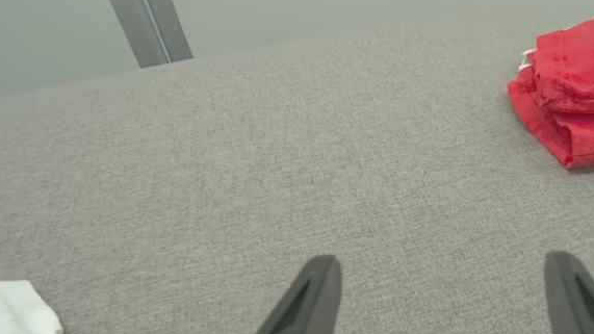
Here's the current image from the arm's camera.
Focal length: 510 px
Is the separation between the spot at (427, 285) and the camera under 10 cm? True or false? false
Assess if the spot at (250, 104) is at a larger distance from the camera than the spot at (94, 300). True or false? true
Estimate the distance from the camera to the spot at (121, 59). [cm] about 74.4 cm
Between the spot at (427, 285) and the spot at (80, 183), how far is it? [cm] about 20.6 cm
